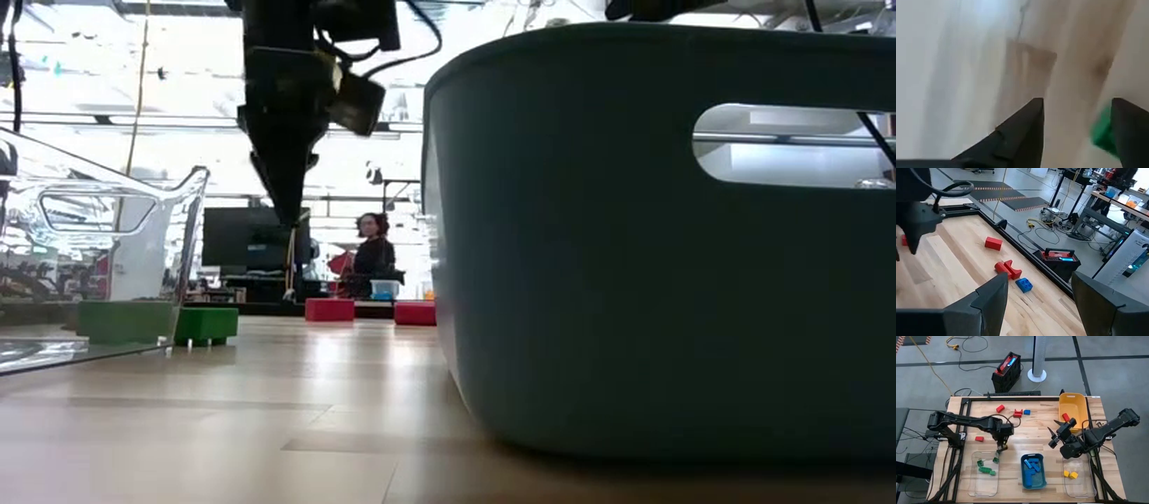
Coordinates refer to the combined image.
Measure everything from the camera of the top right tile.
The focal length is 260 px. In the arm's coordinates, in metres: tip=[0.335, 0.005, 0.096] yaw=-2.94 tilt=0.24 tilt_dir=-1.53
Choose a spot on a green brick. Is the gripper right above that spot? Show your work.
Green brick: pixel (1102, 135)
Spot straight below the gripper: (1061, 78)
Gap right in the image ≈ 0.033 m
Gap up in the image ≈ -0.047 m
Image right, in the arm's axes = (cos(yaw), sin(yaw)) = (cos(-2.94), sin(-2.94)) = (-0.980, -0.200)
Image up, in the arm's axes = (-sin(yaw), cos(yaw)) = (0.200, -0.980)
Move = gap right × image right + gap up × image up = 0.033 × (-0.980, -0.200) + (-0.047) × (0.200, -0.980) = (-0.042, 0.039) m
Goal = tip + move = (0.335, 0.005) + (-0.042, 0.039) = (0.293, 0.044) m
Length of the move = √((-0.042)² + 0.039²) = 0.057 m
Lined up (within 0.02 m)? 0.057 ≥ 0.02, so no
